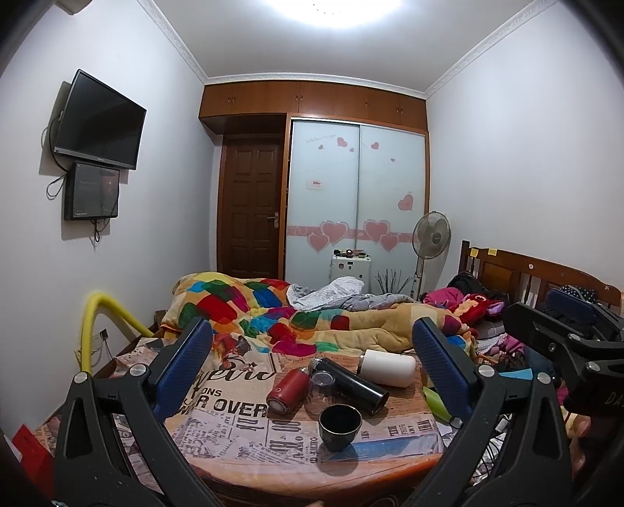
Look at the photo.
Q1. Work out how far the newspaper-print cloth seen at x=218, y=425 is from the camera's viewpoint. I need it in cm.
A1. 36.8 centimetres

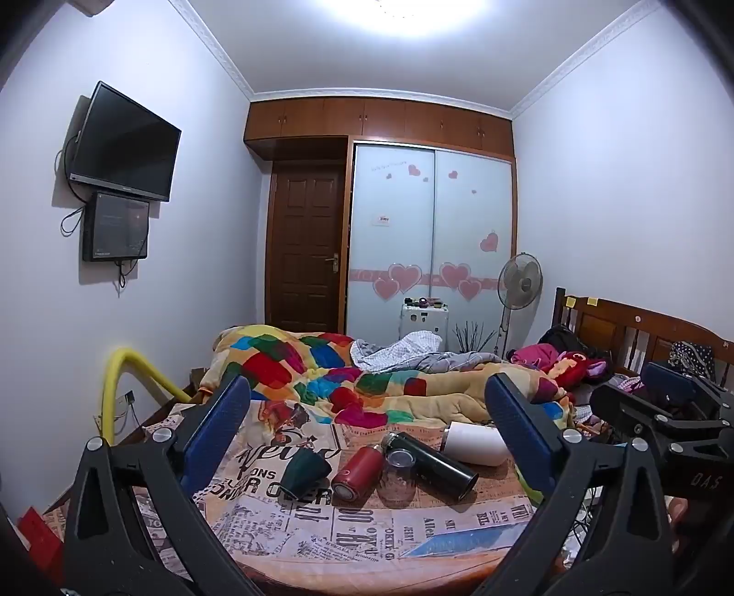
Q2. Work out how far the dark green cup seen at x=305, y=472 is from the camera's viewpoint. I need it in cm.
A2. 40.9 centimetres

